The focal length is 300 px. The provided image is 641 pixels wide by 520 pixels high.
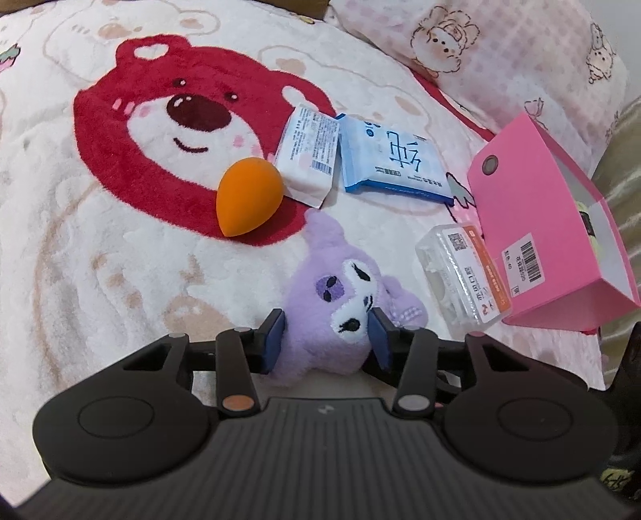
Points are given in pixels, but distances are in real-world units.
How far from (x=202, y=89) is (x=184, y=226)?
0.441ft

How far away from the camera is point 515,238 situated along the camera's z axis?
0.795 feet

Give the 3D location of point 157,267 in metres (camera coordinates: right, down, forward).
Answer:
(-0.089, 0.011, 0.142)

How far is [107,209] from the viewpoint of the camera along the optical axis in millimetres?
140

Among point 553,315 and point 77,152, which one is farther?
point 553,315

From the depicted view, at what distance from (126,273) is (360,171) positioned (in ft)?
0.60

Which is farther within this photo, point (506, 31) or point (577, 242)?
point (506, 31)

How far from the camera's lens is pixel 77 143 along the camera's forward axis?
14.2 centimetres

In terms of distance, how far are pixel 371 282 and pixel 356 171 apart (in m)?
0.12

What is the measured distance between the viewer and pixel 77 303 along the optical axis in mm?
108

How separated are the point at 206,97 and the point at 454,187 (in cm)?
26.3

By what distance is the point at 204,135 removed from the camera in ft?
0.64

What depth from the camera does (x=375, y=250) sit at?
0.712ft

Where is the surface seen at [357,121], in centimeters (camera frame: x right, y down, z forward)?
(2.9, -11.0, 24.7)

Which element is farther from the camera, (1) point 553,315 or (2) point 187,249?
(1) point 553,315

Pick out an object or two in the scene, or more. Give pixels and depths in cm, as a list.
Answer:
- bed [72, 248]: 11.9 cm
- purple plush [333, 304]: 13.7 cm

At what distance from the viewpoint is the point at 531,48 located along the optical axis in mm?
328

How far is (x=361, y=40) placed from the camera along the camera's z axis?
382 millimetres
